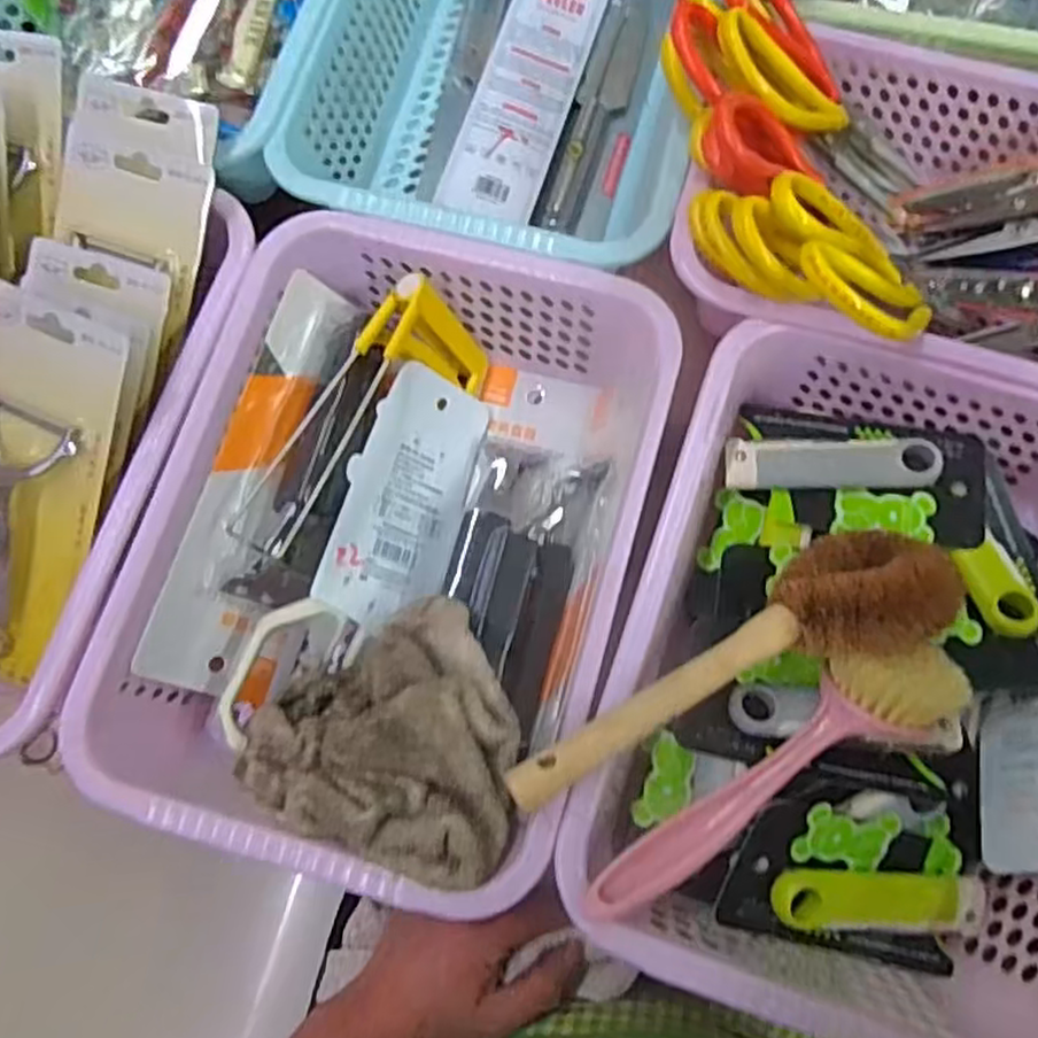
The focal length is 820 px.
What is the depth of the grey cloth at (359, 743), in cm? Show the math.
Endpoints: (437, 595), (437, 889)
True span: about 14.3 cm
Apparent span = 889 - 595 = 294 px
Distance = focal length * true span / apparent span = 820 * 14.3 / 294 = 39.9 cm
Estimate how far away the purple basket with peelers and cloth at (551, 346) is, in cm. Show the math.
Endpoints: (462, 237), (282, 867)
True span: about 36.4 cm
Apparent span = sqrt((462 - 282)^2 + (867 - 237)^2) = 655 px
Distance = focal length * true span / apparent span = 820 * 36.4 / 655 = 45.6 cm
